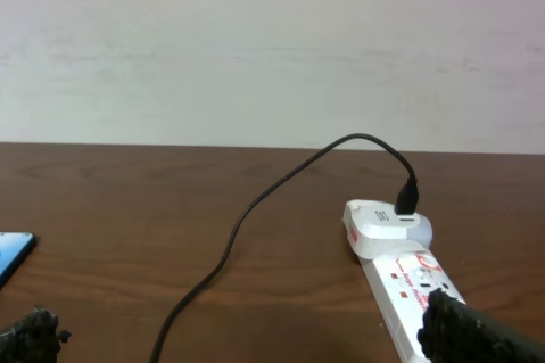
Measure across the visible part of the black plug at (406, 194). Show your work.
Actual size: about 2.9 cm
Opposite edges: (406, 183), (406, 214)
Size in the image = 214 - 183 = 31 px
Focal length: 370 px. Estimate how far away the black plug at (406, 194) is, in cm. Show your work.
Distance from the camera = focal length * actual size / size in the image = 370 * 2.9 / 31 = 34.6 cm
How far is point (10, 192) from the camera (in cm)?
48.3
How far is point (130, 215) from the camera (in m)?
0.437
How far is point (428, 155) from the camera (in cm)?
59.2
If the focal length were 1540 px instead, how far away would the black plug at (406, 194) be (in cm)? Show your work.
Distance from the camera = focal length * actual size / size in the image = 1540 * 2.9 / 31 = 144.1 cm
